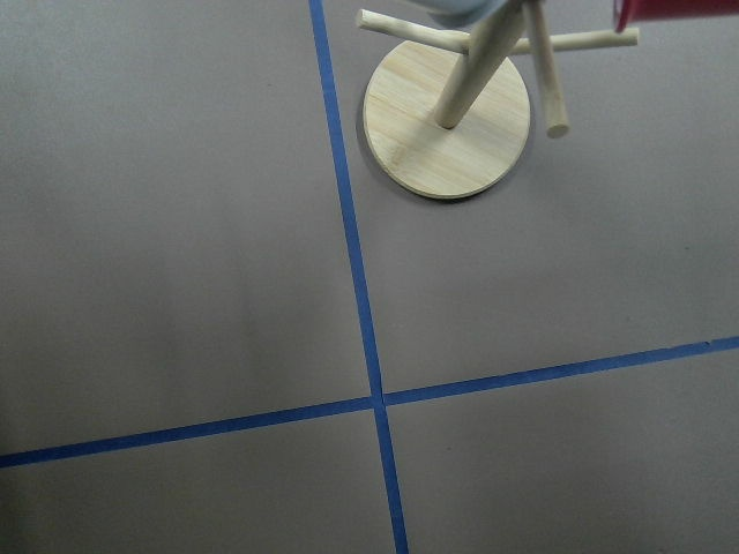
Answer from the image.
(1) Tell me how far into the scene the spot at pixel (356, 315) sits, measured from the camera.
A) 24.7 in
B) 37.1 in
C) 11.0 in
D) 16.4 in
Solution: D
(2) how far away is the spot at pixel (194, 354) from the camera in this shot
A) 16.4 in
B) 11.6 in
Solution: A
(3) Can you estimate how far the spot at pixel (356, 315) is from the spot at pixel (24, 448)?
A) 19.9 in
B) 10.9 in
C) 3.3 in
D) 6.0 in
Solution: B
(4) Tell me the distance from the viewpoint to the spot at pixel (678, 496).
A) 10.2 in
B) 16.8 in
Solution: B
(5) Work out how far the spot at pixel (253, 87) is from the camera's viewpoint.
A) 29.6 in
B) 8.9 in
C) 16.2 in
D) 54.2 in
Solution: C
(6) Would the spot at pixel (710, 212) be more than 8 in from the camera in this shot?
A) No
B) Yes
Solution: B
(7) I want to know how far the spot at pixel (24, 448) is from the camera.
A) 16.3 in
B) 9.9 in
Solution: A
